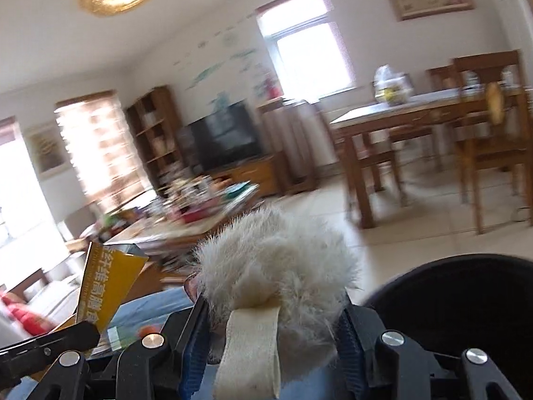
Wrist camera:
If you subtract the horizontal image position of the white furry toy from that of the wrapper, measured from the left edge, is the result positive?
no
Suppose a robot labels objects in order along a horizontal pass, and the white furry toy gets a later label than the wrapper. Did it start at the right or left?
left
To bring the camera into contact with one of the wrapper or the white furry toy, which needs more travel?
the wrapper
